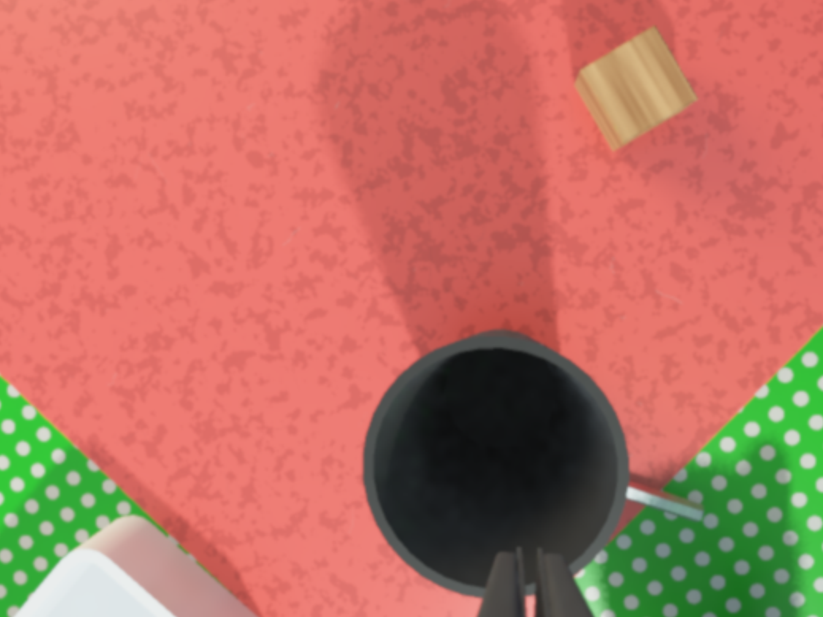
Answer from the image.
Compute the distance between the fingertips and the driver bit. Answer in a sentence. The driver bit lies roughly 20.2 cm from the fingertips.
What is the depth gap between the gripper fingertips and the cup located at [493, 460], along the approach direction only? Answer in a sentence. The approach depth from the fingertips to the cup located at [493, 460] is about 16.1 cm.
would 10 cm of forward travel leave the gripper short of the cube
(Y/N) Y
How far must I translate sideways so my jaws align with the cube? Answer in a sentence. I need to move sideways to line up with the cube, and the move is 4.6 cm right.
Is the spot at [682, 344] positioned to the left or right of the gripper in this frame? Answer in a sentence. To reach the spot at [682, 344], the hand has to go right.
How far is the spot at [227, 13] displaced sideways from the gripper fingers? Answer in a sentence. The horizontal offset in the image from the tool tip to the spot at [227, 13] is 10.7 cm left.
What's the remaining forward stroke to the spot at [682, 344]? Answer in a sentence. For the fingertips to be even with the spot at [682, 344], the arm must advance 18.7 cm.
